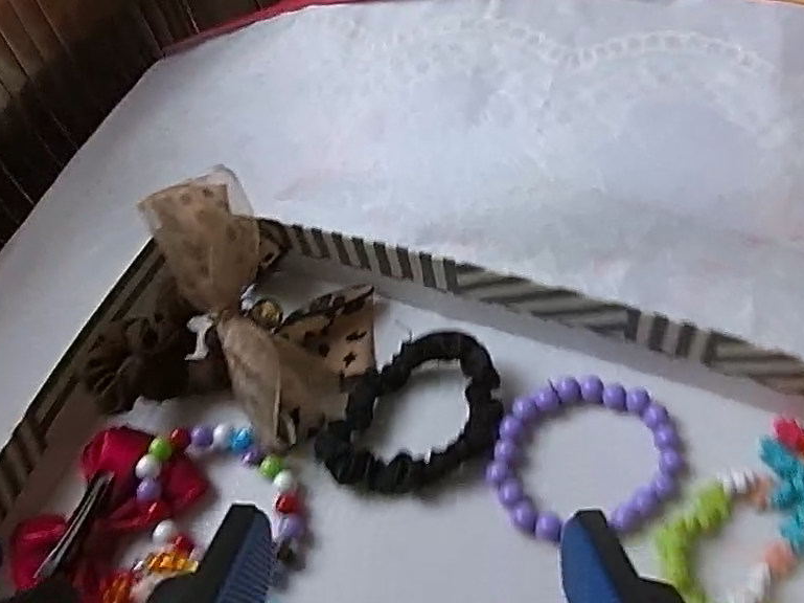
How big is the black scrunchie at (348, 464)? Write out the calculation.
Real span ≈ 7.1 cm
Opposite edges: (328, 469), (495, 367)
Apparent span = √((495 − 328)² + (469 − 367)²) = 196 px
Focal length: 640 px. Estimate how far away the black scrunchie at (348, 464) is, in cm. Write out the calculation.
Depth = focal length × real span / apparent span = 640 × 7.1 / 196 = 23.2 cm
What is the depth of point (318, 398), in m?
0.247
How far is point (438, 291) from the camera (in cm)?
25.7
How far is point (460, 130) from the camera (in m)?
0.295
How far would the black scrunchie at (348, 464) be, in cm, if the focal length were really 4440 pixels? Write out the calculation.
Depth = focal length × real span / apparent span = 4440 × 7.1 / 196 = 160.8 cm
